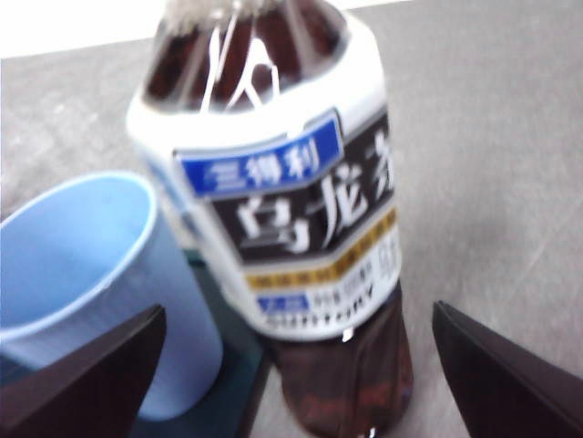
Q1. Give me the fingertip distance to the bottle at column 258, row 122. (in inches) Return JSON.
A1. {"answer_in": 2.6}

